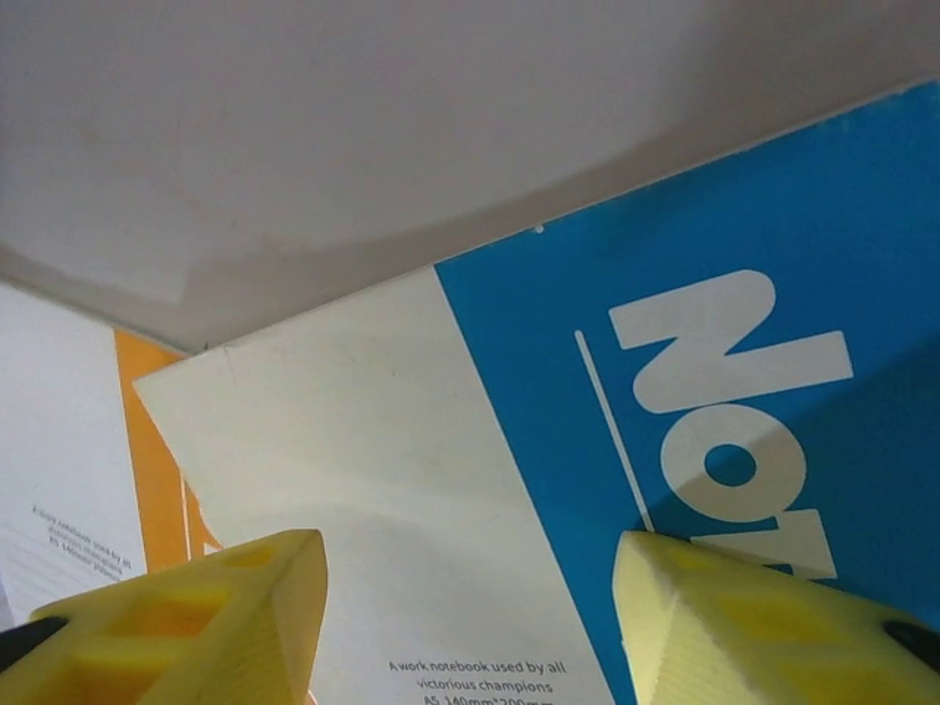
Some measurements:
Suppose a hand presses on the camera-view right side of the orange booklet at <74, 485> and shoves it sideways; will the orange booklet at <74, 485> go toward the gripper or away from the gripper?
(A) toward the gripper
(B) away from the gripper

B

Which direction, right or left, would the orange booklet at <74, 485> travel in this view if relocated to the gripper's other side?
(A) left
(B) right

B

